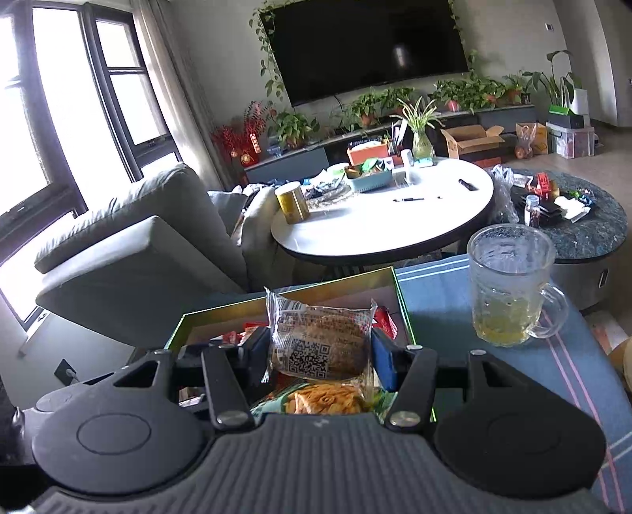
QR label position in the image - x=309, y=359
